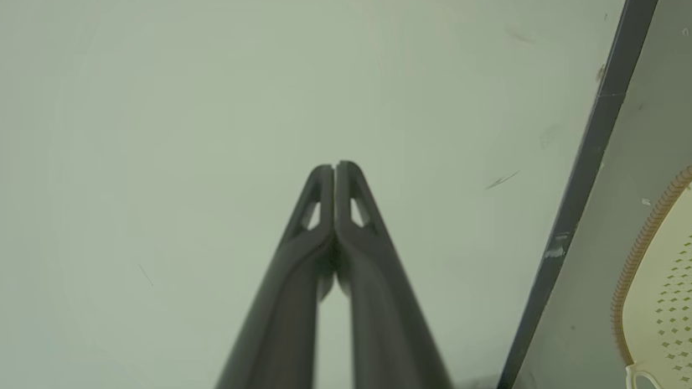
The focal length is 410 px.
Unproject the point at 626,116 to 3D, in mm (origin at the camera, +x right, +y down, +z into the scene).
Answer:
(405, -114, 613)

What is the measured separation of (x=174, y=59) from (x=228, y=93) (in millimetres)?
76

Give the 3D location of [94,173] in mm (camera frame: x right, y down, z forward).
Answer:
(-351, -29, 552)

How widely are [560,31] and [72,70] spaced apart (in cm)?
61.1

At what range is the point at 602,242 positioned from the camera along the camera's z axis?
71.5 cm

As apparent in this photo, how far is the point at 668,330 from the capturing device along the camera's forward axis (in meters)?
0.484

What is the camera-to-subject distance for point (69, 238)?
2.027ft

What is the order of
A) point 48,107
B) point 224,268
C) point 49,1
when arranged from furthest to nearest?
point 224,268, point 48,107, point 49,1

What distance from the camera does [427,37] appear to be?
1.677 ft

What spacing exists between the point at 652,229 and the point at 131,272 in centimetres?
72.0

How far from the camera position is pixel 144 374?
88.4 centimetres

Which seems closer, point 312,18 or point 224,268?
point 312,18

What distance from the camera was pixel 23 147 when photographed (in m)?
0.508

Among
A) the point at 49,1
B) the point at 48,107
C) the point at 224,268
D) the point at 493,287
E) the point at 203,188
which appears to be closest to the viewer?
the point at 49,1

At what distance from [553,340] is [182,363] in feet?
2.562

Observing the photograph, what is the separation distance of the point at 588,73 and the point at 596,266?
344 mm

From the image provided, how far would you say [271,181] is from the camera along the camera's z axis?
0.617 m

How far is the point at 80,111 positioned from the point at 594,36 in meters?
0.673

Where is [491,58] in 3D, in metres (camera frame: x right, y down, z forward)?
(0.191, -0.179, 0.544)

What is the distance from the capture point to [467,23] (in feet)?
1.665

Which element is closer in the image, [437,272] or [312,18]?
[312,18]

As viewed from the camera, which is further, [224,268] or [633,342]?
[224,268]

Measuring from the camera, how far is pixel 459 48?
0.527m
